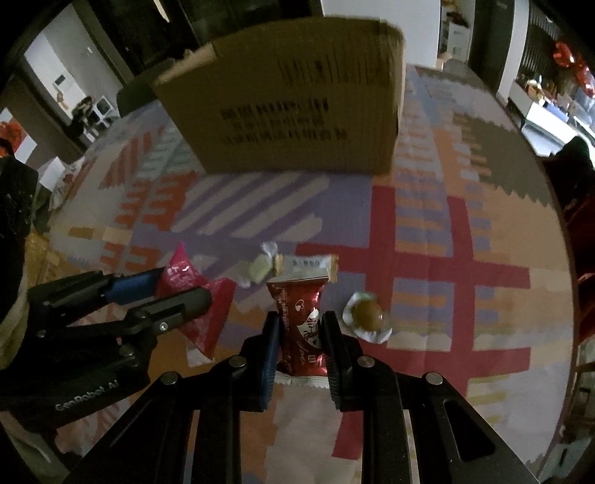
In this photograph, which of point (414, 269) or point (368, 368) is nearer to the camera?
point (368, 368)

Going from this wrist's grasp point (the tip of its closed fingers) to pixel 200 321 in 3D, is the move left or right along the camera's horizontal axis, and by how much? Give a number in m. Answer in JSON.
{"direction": "left", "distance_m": 0.064}

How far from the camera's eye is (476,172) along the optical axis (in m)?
0.21

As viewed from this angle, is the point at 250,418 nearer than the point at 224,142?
Yes

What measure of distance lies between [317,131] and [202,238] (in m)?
0.17

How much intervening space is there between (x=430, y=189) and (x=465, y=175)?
0.06m

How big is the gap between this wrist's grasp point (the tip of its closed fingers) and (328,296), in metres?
0.07

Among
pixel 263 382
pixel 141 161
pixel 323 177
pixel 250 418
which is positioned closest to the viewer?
pixel 263 382

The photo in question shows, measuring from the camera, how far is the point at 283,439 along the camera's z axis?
15.3cm

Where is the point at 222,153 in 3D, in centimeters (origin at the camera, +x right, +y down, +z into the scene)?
(-9.1, -11.9, 23.6)

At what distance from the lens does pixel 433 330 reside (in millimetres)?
166

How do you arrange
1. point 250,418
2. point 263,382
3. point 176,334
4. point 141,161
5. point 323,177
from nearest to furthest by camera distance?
point 263,382, point 250,418, point 176,334, point 323,177, point 141,161

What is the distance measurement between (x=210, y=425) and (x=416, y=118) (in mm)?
383

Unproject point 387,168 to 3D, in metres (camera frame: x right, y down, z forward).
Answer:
(0.090, -0.092, 0.214)

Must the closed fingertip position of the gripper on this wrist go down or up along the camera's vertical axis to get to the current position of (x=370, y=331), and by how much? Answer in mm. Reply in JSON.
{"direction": "down", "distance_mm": 24}

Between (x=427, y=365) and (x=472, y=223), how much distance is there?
151 millimetres

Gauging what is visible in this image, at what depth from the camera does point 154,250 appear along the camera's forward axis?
0.25m

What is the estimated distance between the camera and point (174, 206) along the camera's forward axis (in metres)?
0.28

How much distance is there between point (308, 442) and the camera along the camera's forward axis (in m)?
0.15

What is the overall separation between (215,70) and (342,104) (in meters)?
0.11

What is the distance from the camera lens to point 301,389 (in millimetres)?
169

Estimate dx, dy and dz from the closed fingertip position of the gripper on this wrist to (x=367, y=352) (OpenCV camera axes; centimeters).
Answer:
(5.4, 4.2, 4.2)

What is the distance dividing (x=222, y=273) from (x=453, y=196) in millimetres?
262

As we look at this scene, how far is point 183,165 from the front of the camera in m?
0.31

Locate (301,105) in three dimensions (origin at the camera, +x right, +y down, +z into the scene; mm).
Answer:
(1, -127, 164)

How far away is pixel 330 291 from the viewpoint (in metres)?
0.20

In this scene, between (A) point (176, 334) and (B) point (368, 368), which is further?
(A) point (176, 334)
